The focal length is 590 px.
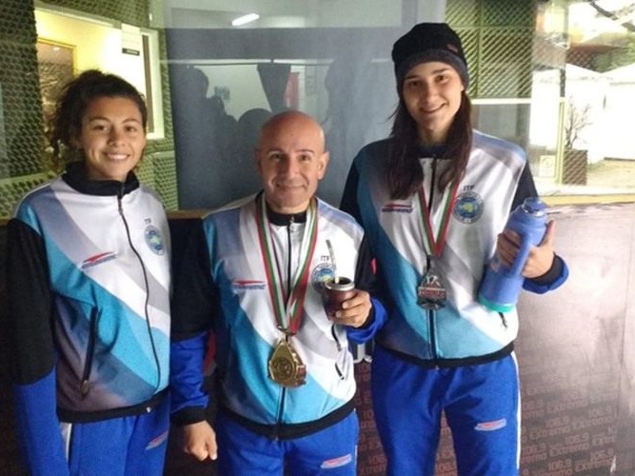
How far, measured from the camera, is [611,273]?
9.74ft

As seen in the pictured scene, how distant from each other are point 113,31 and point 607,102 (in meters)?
2.41

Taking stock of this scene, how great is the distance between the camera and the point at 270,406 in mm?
1770

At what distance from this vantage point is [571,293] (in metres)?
2.93

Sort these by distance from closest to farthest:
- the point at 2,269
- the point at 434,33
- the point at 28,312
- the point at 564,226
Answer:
the point at 28,312, the point at 434,33, the point at 2,269, the point at 564,226

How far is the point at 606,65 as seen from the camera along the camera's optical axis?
300 cm

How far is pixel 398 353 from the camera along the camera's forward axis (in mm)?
2043

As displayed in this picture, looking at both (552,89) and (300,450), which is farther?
(552,89)

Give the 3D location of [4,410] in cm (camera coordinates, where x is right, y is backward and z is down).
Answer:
(-131, -244, 72)

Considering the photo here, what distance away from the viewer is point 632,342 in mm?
3075

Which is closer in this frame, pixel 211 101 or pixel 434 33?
pixel 434 33

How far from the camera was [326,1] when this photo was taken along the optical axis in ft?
8.78

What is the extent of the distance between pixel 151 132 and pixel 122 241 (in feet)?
3.27

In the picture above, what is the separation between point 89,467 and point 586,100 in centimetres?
276

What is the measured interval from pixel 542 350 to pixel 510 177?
1292mm

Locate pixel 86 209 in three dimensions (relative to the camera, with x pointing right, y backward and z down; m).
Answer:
(-0.67, -1.70, -0.08)

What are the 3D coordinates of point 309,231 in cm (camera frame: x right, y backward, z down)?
(-2, -181, -2)

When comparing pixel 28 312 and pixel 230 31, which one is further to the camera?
pixel 230 31

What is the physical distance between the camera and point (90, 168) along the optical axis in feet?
5.79

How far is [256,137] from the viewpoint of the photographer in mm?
2686

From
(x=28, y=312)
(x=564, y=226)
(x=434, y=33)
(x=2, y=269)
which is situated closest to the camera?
(x=28, y=312)

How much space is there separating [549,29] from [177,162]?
1.98m

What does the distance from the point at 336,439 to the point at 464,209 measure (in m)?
0.85
